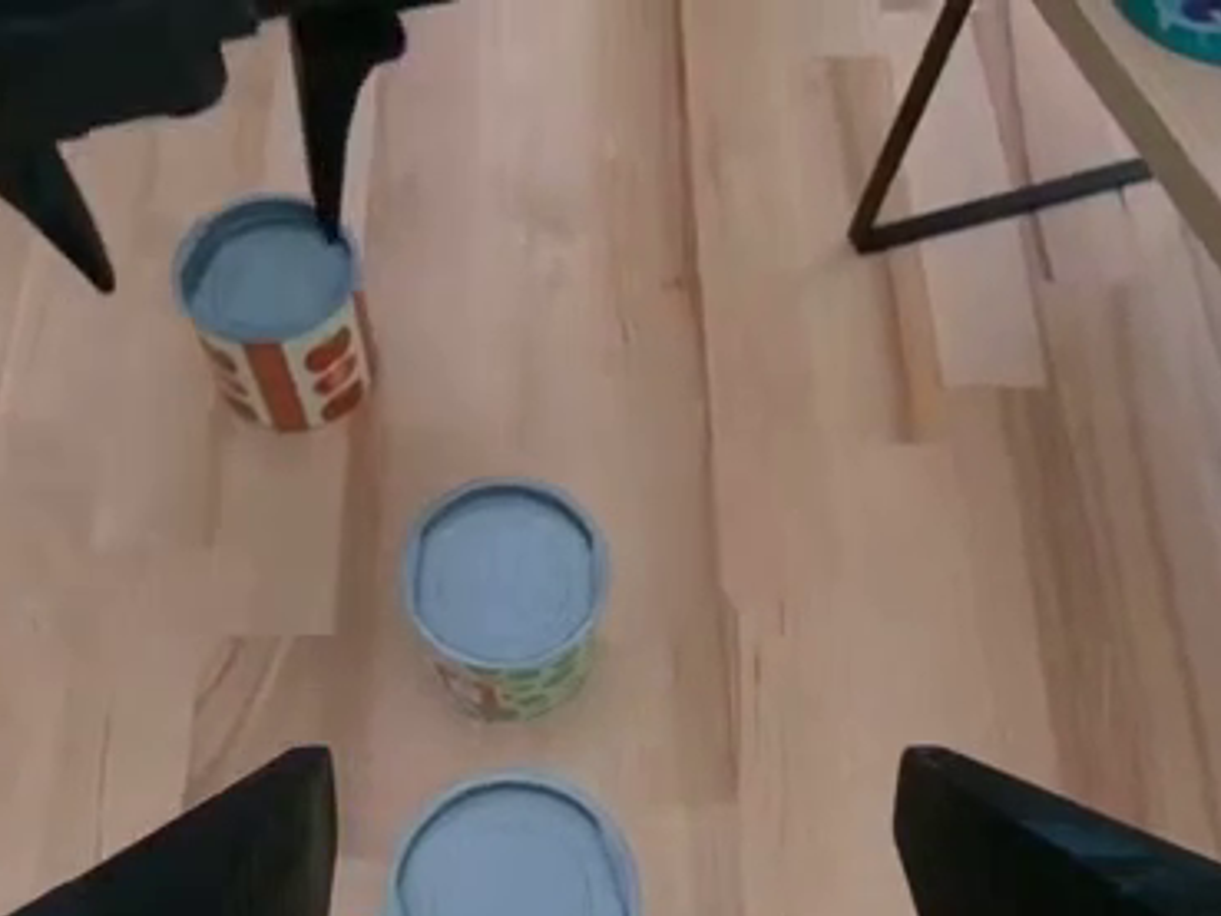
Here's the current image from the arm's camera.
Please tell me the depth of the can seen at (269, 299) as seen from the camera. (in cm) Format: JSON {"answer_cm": 37.4}
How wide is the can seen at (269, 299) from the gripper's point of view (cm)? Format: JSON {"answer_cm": 5.7}
